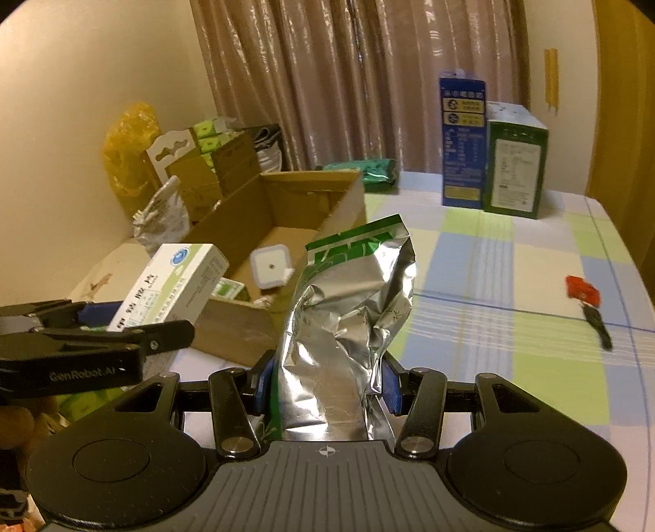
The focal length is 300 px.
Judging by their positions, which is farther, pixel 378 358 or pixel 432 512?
pixel 378 358

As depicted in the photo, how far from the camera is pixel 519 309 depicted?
37.8 centimetres

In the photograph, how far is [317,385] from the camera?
110 millimetres

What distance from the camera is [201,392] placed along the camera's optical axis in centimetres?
8.5

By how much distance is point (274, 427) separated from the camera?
0.333 ft

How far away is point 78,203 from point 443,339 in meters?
1.666

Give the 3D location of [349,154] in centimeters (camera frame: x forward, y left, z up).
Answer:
(160.9, -13.0, 73.1)

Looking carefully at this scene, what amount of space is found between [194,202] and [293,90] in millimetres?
845

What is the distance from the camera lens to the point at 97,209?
1242 millimetres

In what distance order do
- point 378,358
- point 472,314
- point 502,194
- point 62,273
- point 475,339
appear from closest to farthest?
1. point 378,358
2. point 475,339
3. point 472,314
4. point 502,194
5. point 62,273

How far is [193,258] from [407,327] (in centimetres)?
29.1

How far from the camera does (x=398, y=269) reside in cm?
14.0

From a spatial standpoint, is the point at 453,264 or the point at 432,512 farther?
the point at 453,264

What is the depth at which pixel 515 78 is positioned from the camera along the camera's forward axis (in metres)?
0.961

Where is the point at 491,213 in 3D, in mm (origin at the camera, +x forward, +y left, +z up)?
(564, -346, 149)

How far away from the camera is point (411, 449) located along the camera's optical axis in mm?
56

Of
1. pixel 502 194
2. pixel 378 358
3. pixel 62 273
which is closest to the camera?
pixel 378 358

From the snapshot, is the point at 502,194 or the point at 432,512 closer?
the point at 432,512

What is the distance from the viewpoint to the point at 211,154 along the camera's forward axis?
3.518 feet

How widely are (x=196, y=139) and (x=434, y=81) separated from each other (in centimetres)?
124.8

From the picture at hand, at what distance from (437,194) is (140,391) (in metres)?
0.700

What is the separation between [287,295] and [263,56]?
65.06 inches

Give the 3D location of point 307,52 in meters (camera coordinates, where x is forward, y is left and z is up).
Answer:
(1.265, 0.097, 1.214)
